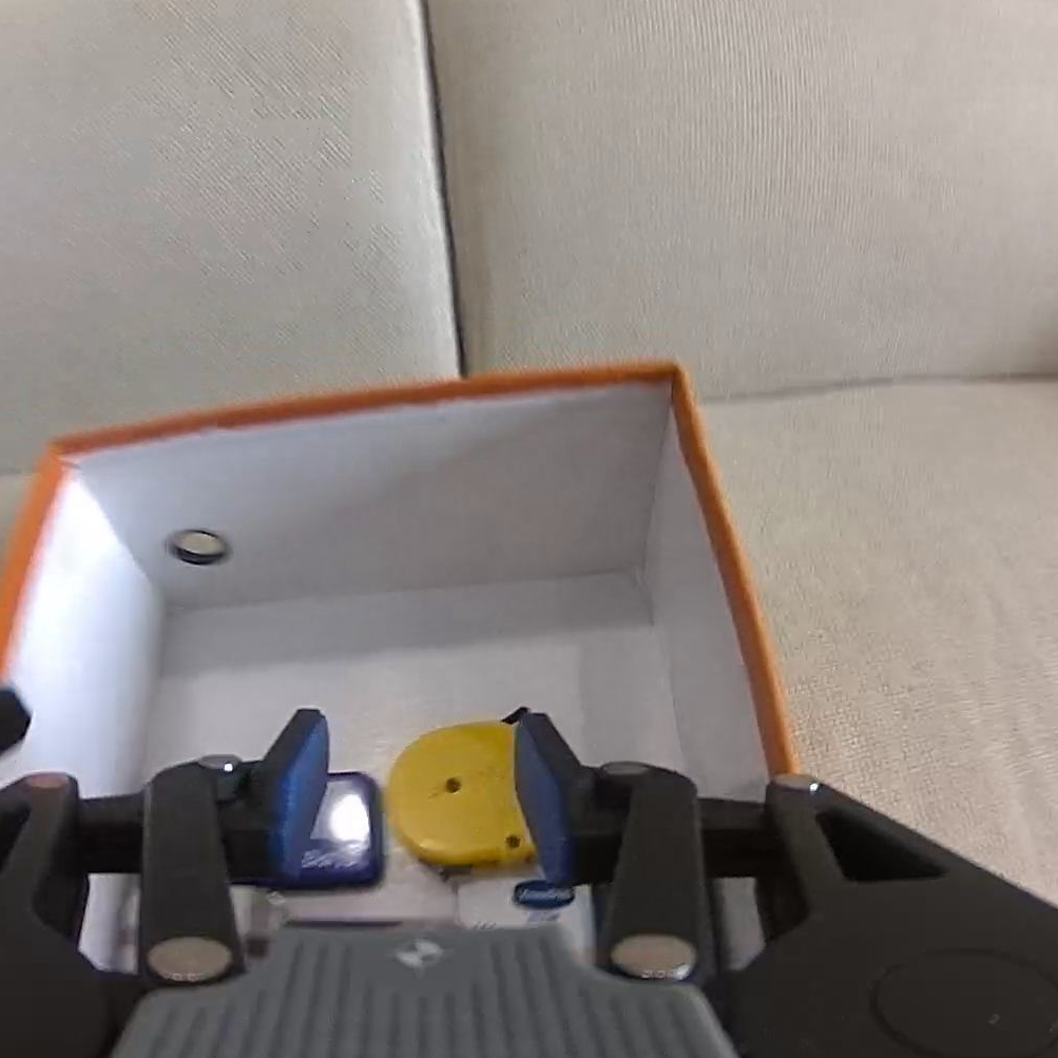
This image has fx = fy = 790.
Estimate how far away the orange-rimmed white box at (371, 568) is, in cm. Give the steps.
Actual size ≈ 13.6 cm
Edge pixels: (371, 391), (373, 774)
Size in pixels = √((373 − 371)² + (774 − 391)²) = 383 px
Depth = focal length × actual size / size in pixels = 790 × 13.6 / 383 = 28.1 cm
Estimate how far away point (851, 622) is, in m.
0.30
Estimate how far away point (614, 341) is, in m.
0.40
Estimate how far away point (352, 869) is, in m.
0.25
